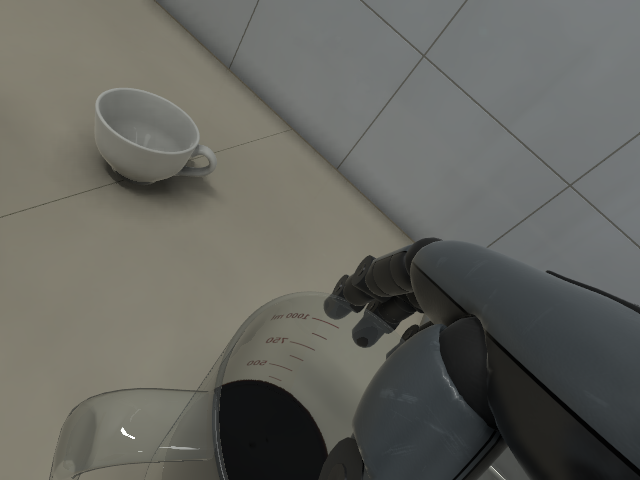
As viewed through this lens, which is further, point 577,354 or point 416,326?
point 416,326

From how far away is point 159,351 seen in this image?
0.270 meters

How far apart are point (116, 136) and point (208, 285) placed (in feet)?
0.473

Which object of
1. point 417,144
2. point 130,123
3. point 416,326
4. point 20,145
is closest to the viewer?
point 416,326

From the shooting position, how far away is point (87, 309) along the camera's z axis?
26.1 centimetres

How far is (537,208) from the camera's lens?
49.1cm

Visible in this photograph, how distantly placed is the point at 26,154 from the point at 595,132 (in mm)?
589

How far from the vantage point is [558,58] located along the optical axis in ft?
1.377

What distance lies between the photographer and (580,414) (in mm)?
53

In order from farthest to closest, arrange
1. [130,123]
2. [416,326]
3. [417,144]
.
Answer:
[417,144] > [130,123] > [416,326]

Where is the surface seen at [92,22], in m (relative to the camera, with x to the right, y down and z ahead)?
(-0.303, -0.289, 0.487)

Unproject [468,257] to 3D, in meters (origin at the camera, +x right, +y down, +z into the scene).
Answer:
(0.042, 0.005, 0.102)

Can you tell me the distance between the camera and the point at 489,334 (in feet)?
0.248

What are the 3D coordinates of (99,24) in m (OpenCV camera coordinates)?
(-0.297, -0.290, 0.493)

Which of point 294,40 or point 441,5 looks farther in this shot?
point 294,40

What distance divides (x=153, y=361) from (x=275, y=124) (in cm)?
42.5

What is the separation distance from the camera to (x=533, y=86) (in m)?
0.441

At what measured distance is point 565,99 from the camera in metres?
0.432

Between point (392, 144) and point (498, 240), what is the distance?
0.208 metres

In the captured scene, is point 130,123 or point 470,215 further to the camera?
point 470,215

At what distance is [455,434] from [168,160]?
315 mm

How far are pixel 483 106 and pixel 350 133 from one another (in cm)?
18.9

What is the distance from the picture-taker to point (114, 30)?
0.504 metres
